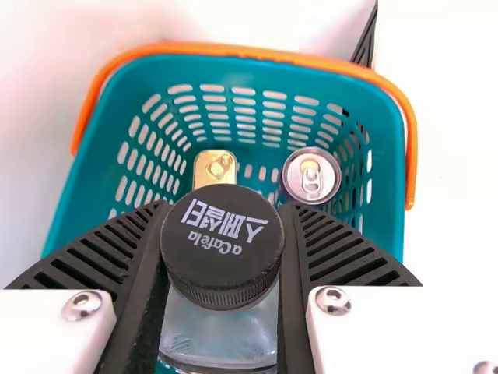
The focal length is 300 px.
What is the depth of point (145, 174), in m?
0.335
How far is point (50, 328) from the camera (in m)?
0.060
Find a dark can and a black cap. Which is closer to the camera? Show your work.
Dark can: pixel (310, 174), depth ≈ 28.1 cm
Black cap: pixel (222, 234), depth ≈ 9.6 cm
Depths: 9.6 < 28.1
Closer: black cap
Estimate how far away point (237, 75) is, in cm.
30.4
